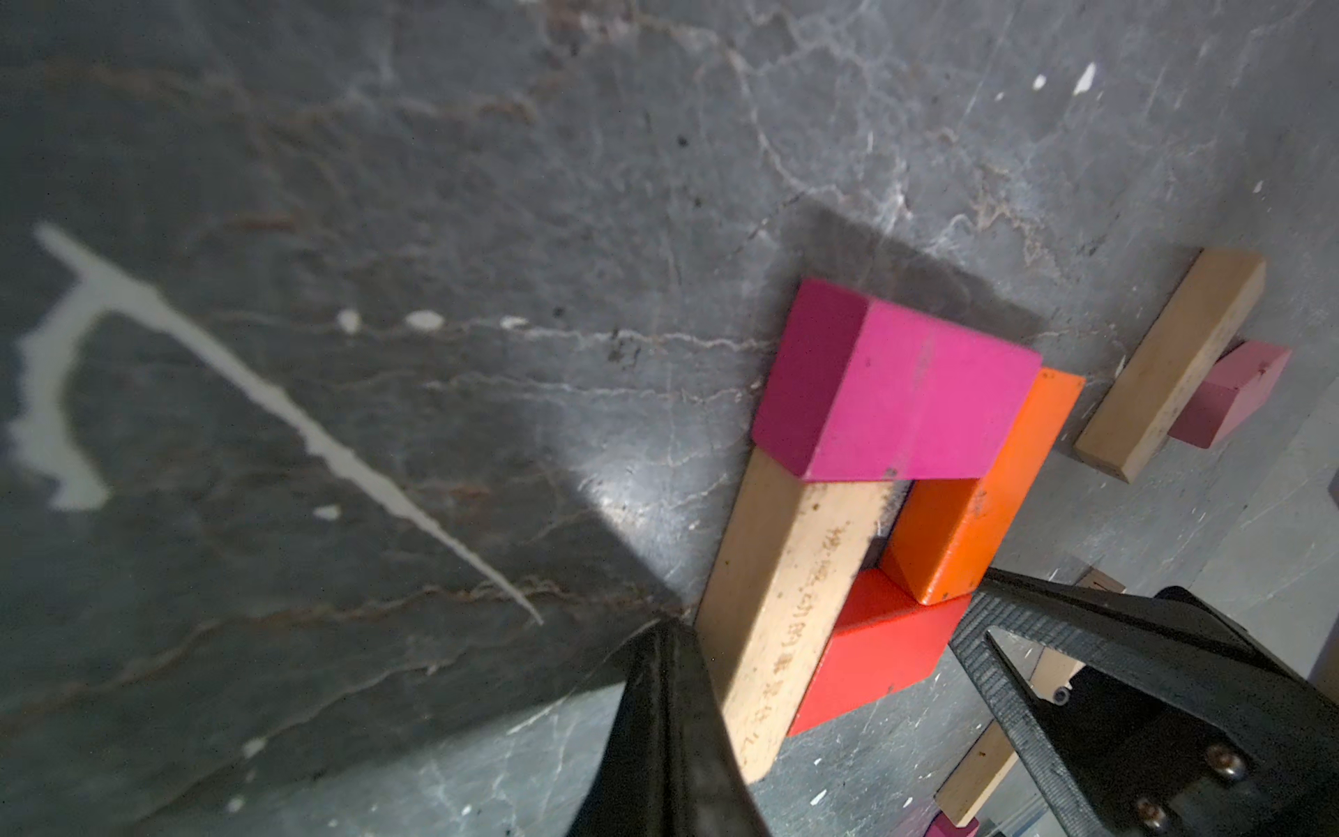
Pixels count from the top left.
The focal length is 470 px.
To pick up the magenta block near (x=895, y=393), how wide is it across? 2.7 centimeters
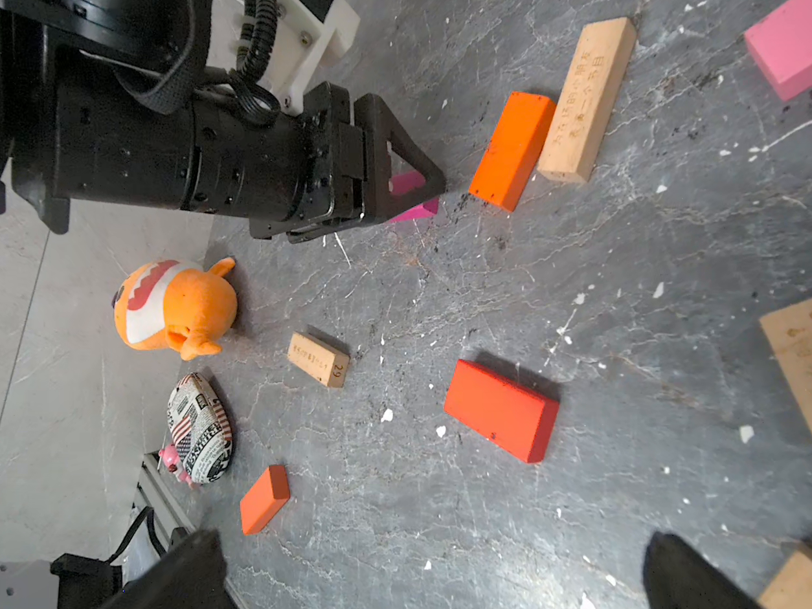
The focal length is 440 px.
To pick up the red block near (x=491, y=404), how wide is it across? 3.0 centimeters
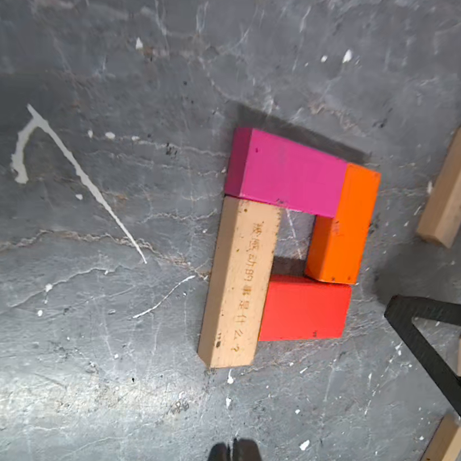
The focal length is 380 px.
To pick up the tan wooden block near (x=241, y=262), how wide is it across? 2.8 centimeters
